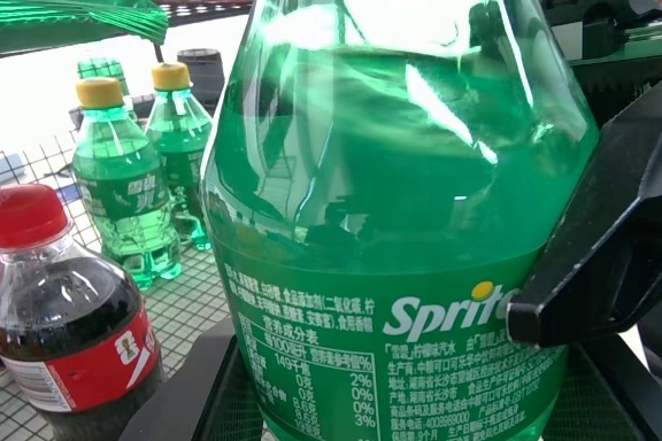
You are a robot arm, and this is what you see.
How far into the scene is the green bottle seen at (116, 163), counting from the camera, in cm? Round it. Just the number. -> 32
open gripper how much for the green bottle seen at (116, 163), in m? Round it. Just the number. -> 0.06
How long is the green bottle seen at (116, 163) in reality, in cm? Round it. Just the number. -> 16
